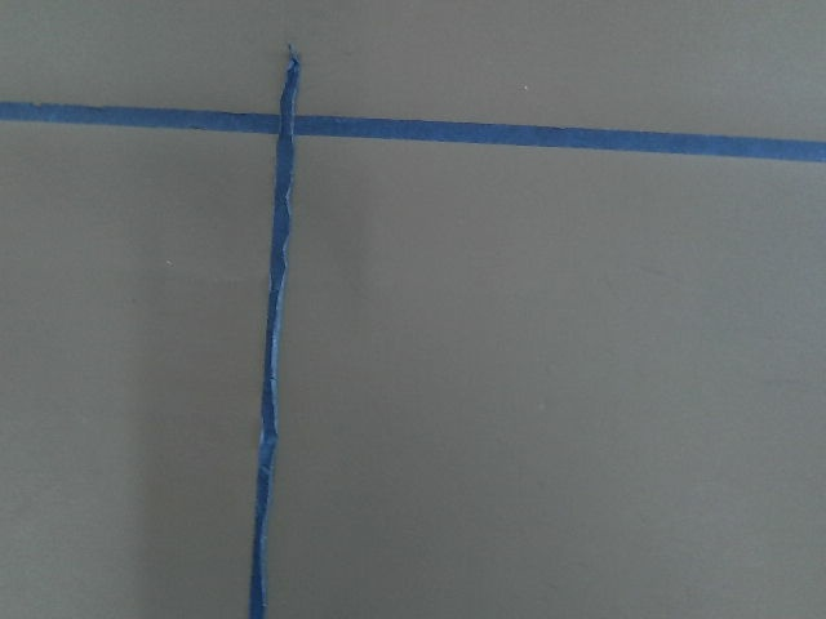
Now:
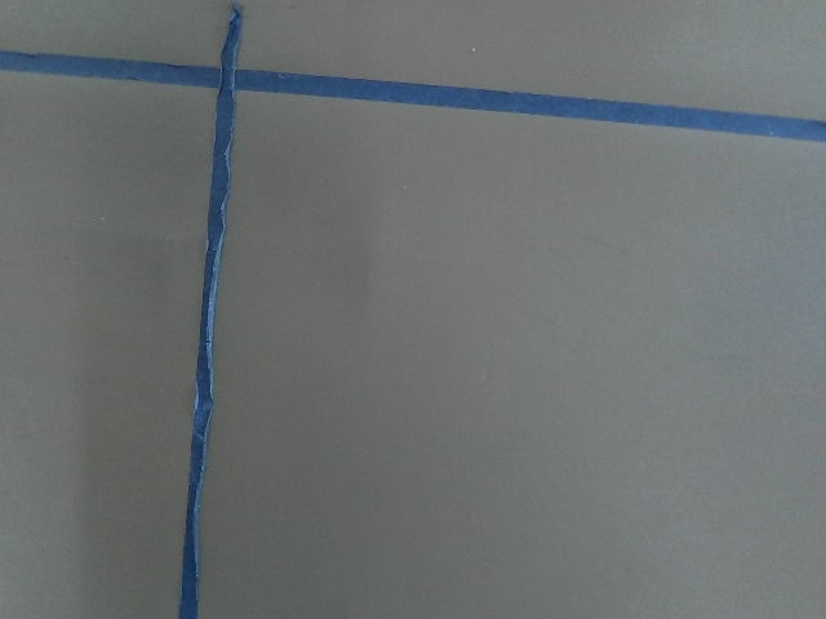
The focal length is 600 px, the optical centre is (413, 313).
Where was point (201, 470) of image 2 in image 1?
[268, 502]
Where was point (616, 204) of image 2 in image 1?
[670, 234]
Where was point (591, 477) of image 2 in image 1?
[653, 505]
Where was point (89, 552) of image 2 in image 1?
[161, 584]
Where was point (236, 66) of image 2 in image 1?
[295, 112]
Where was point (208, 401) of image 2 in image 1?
[273, 436]
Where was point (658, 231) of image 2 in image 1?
[713, 260]
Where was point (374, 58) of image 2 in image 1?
[428, 100]
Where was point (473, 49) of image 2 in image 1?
[524, 88]
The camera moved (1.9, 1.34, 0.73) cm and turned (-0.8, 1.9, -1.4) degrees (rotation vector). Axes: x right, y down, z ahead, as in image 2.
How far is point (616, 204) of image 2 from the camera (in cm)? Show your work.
Same point in image 1: (670, 234)
Lens distortion: small
With the camera's turn undone = (670, 234) rotated by (0.8, -1.9, 1.4) degrees = (649, 233)
Parallax in x = 649 - 616 = 33 px
Pixels from centre = 649 - 413 = 236 px
Depth = (focal length × move right - pixels from centre × move ahead) / parallax = (600 × 1.9 - 236 × 0.73) / 33 = (1140 - 172.28) / 33 = 967.72 / 33 = 29.3 cm
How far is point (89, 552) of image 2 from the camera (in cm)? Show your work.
Same point in image 1: (161, 584)
Lens distortion: small
With the camera's turn undone = (161, 584) rotated by (0.8, -1.9, 1.4) degrees = (132, 571)
Parallax in x = 132 - 89 = 43 px
Pixels from centre = 132 - 413 = -281 px
Depth = (focal length × move right - pixels from centre × move ahead) / parallax = (600 × 1.9 - (-281) × 0.73) / 43 = (1140 - (-205.13)) / 43 = 1345.13 / 43 = 31.3 cm
